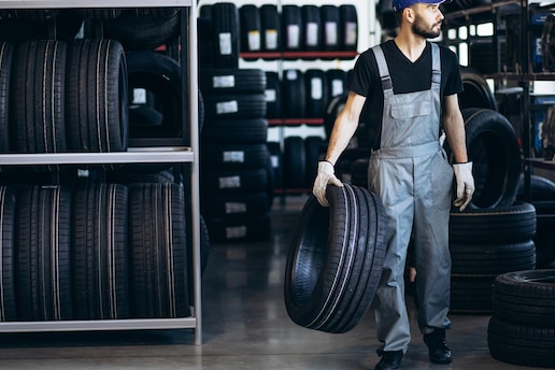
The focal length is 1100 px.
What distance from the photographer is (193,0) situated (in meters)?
5.64

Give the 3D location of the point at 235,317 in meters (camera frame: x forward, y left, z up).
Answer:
(6.58, 0.25, -0.80)

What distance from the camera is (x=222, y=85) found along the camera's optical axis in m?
9.95

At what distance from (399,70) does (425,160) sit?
0.44m

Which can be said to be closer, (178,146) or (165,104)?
(178,146)

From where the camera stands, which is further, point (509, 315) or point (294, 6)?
point (294, 6)

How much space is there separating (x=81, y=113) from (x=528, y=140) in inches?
147

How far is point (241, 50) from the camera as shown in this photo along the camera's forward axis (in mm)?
13232

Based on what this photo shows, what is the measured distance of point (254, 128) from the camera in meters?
10.2

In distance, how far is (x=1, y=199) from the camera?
5702mm

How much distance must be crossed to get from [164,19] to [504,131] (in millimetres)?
2369

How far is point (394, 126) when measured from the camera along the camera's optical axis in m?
5.10

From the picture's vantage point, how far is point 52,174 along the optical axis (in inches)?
242

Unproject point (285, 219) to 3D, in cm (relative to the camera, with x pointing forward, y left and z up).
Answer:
(1188, -9, -38)

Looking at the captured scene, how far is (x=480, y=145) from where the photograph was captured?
7580mm

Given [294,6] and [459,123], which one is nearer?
[459,123]

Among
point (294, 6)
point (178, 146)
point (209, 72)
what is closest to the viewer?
point (178, 146)

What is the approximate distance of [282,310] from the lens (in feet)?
22.4

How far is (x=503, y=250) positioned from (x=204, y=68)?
443cm

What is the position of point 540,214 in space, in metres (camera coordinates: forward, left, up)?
(8.03, -1.93, -0.22)

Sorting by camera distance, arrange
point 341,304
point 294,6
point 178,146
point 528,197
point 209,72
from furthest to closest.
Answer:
point 294,6 → point 209,72 → point 528,197 → point 178,146 → point 341,304

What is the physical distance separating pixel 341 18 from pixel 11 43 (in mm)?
7975

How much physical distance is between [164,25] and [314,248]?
1945 mm
